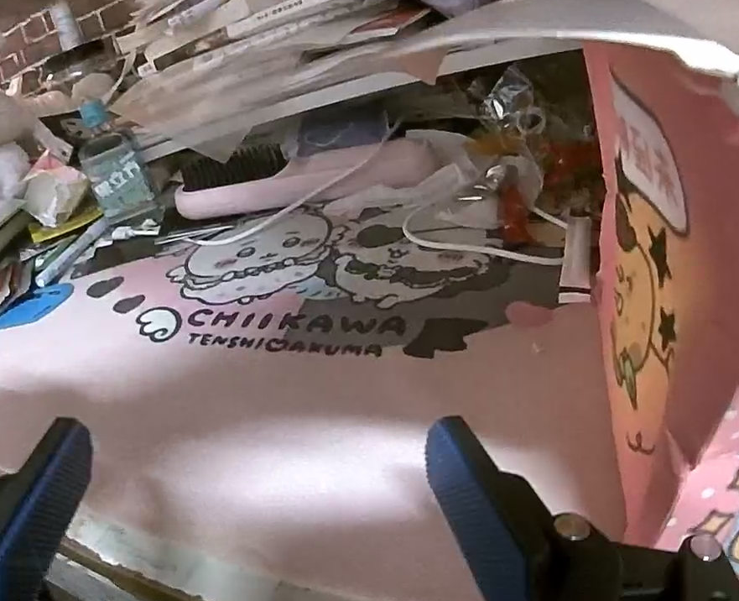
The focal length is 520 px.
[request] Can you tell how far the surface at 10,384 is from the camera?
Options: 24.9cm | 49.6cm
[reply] 24.9cm
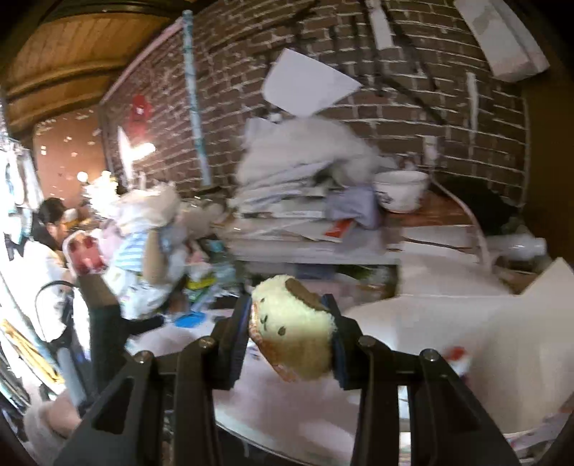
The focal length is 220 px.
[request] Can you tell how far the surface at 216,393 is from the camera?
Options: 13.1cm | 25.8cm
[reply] 25.8cm
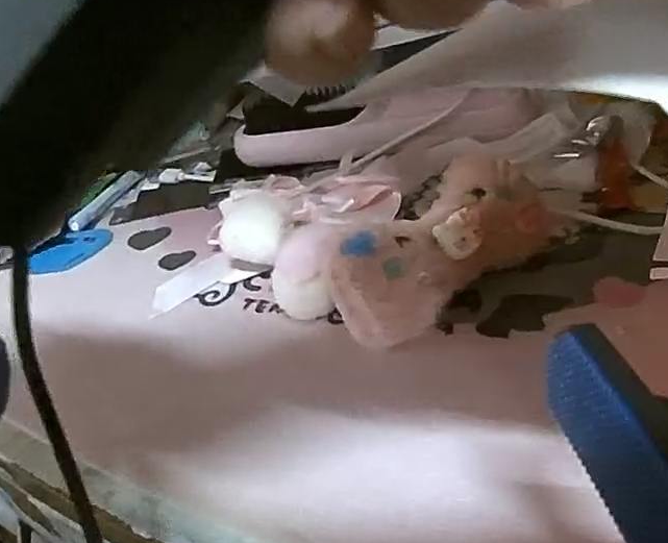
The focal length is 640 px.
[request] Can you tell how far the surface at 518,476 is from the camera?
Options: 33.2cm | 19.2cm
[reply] 19.2cm
